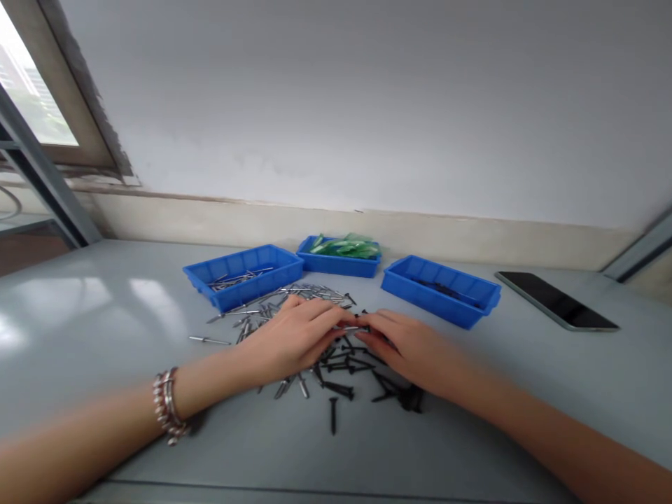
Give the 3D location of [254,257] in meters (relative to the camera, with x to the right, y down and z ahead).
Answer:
(-0.143, 0.012, 0.373)

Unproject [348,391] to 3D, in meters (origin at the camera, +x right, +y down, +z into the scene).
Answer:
(0.011, 0.173, 0.209)

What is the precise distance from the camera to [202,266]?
0.309 m

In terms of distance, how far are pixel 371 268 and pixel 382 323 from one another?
0.165 m

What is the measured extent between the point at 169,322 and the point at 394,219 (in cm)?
67.1

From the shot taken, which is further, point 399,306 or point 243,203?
point 243,203

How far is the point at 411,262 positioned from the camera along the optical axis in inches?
15.52

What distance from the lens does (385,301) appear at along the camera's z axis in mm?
334

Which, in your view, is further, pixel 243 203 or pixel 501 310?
pixel 243 203

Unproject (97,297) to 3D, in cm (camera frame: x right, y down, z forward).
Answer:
(-59.8, 14.9, 53.1)

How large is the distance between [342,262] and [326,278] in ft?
0.148

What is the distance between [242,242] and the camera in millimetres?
474

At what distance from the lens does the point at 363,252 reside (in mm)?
380

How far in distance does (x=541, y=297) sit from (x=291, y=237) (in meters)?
0.641

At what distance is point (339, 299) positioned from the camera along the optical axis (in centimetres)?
32.5

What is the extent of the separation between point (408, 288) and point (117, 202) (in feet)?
1.995

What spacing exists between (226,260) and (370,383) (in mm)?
285

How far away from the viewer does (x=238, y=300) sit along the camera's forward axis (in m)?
0.291

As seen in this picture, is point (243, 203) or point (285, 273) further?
point (243, 203)

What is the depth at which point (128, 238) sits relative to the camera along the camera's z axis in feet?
1.573

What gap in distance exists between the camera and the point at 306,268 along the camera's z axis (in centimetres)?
39.3
